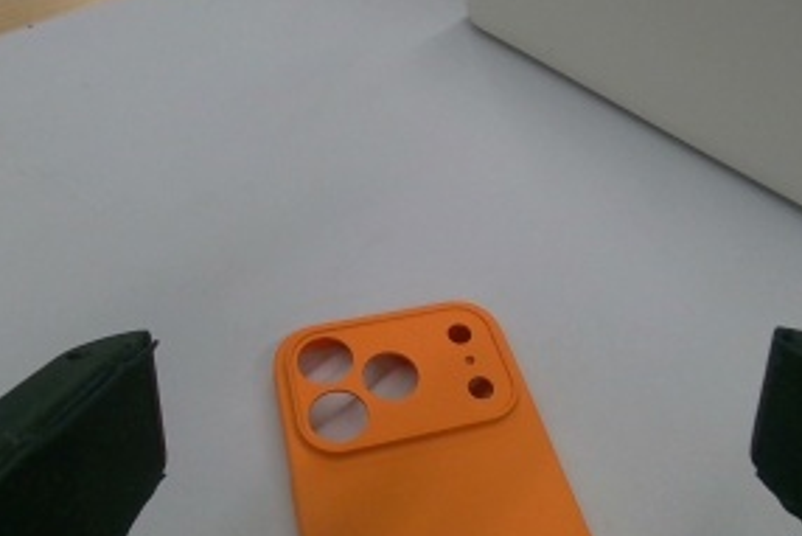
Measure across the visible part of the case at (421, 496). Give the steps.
Real span ≈ 7.5 cm
Edge pixels: (299, 518), (564, 472)
Apparent span = √((564 - 299)² + (518 - 472)²) = 269 px
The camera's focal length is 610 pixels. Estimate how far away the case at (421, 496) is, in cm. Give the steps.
Depth = focal length × real span / apparent span = 610 × 7.5 / 269 = 17.0 cm
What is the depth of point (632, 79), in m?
0.276
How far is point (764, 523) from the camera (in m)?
0.180
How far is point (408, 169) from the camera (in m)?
0.258
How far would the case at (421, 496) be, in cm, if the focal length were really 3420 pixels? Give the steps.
Depth = focal length × real span / apparent span = 3420 × 7.5 / 269 = 95.4 cm
